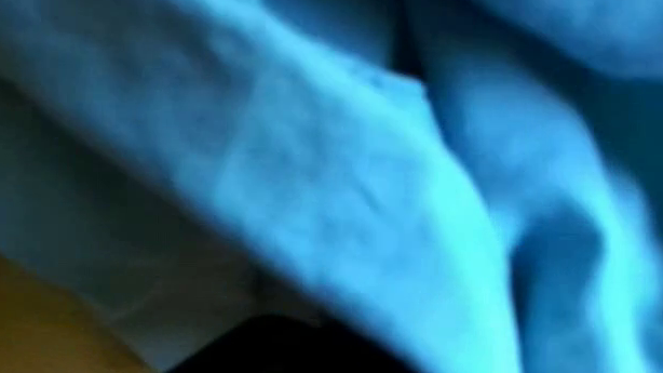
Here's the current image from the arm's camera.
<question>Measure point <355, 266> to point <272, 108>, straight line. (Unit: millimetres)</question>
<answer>24 millimetres</answer>
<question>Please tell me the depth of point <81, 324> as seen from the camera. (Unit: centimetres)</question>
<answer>24.9 centimetres</answer>
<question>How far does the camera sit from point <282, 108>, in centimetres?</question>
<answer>10.0 centimetres</answer>
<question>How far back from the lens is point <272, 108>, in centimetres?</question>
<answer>10.0 centimetres</answer>
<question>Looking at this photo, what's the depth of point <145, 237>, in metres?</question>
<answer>0.186 metres</answer>
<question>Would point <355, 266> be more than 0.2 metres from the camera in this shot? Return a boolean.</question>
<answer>false</answer>
